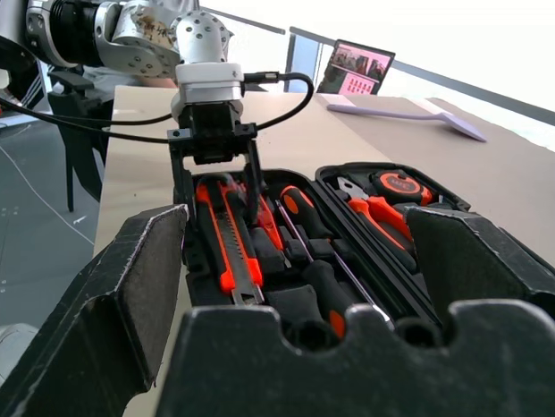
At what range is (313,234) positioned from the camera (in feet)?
1.008

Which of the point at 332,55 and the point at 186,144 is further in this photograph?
the point at 332,55

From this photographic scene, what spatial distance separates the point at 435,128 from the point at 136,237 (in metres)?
0.742

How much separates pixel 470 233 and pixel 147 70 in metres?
0.345

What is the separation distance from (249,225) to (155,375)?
235 mm

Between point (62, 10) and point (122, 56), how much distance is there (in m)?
0.059

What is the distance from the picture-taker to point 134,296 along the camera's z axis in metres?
0.063

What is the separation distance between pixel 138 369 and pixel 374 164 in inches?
16.16

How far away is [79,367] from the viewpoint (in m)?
0.057

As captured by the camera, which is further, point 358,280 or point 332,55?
point 332,55

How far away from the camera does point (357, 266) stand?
0.283m

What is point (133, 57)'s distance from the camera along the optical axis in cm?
32.8

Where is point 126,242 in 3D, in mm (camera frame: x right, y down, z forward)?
(-30, 7, 69)

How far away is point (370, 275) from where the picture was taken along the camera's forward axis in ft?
0.886

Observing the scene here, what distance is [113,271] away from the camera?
0.062 meters

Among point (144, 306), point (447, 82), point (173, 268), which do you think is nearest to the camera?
point (144, 306)

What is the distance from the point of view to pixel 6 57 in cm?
29.6

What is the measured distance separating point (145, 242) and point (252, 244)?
7.95 inches

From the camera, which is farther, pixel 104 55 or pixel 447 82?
pixel 447 82

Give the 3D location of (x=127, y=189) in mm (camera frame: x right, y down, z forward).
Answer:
(-158, -21, 369)

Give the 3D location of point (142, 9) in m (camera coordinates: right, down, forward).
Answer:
(-0.121, -0.178, 0.311)

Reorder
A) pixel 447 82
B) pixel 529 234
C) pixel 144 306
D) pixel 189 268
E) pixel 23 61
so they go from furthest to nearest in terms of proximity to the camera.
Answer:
pixel 447 82 → pixel 529 234 → pixel 23 61 → pixel 189 268 → pixel 144 306

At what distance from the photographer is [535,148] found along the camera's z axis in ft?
2.243
